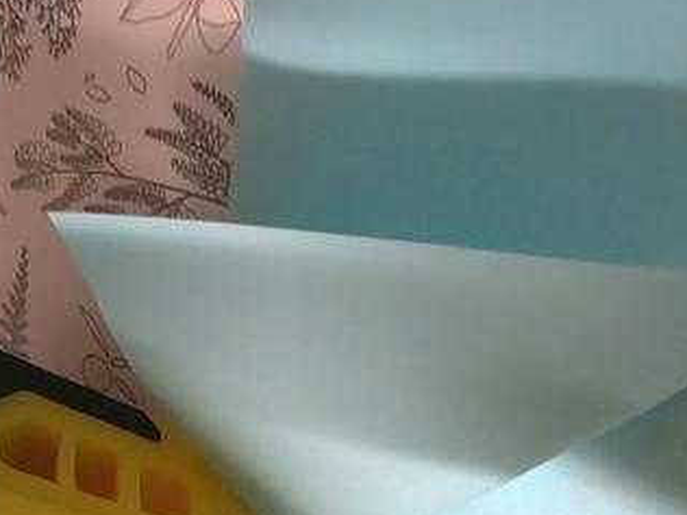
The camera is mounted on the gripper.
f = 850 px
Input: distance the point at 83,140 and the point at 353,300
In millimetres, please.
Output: It's about 64 millimetres.
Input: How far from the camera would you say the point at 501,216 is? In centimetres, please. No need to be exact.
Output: The depth is 11 centimetres.
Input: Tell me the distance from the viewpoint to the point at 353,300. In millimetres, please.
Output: Depth: 127 millimetres.
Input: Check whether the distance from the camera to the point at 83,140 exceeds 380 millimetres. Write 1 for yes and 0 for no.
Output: 0
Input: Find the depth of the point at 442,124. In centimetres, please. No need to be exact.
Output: That's 12 centimetres.
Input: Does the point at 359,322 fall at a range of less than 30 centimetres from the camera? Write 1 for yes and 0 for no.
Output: 1
